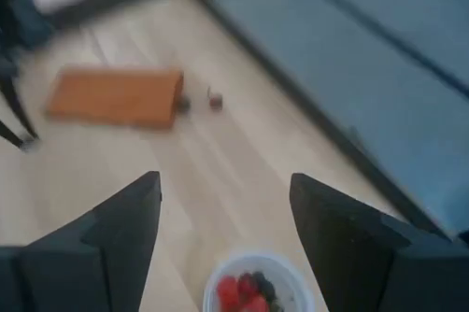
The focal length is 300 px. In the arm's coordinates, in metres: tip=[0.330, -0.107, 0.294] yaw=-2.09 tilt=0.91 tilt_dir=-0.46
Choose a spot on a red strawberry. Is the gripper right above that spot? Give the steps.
Red strawberry: pixel (229, 297)
Spot straight below the gripper: (227, 281)
Offset right in the image: about 0.002 m
Offset up in the image: about -0.015 m
Image right, in the arm's axes = (cos(yaw), sin(yaw)) = (cos(-2.09), sin(-2.09)) = (-0.496, -0.868)
Image up, in the arm's axes = (-sin(yaw), cos(yaw)) = (0.868, -0.496)
Move = offset right * image right + offset up * image up = 0.002 * (-0.496, -0.868) + (-0.015) * (0.868, -0.496) = (-0.014, 0.006) m
Target = tip + move = (0.330, -0.107) + (-0.014, 0.006) = (0.316, -0.101) m
Length of the move = sqrt((-0.014)^2 + 0.006^2) = 0.015 m
Lined up (within 0.02 m)? 0.015 < 0.02, so yes
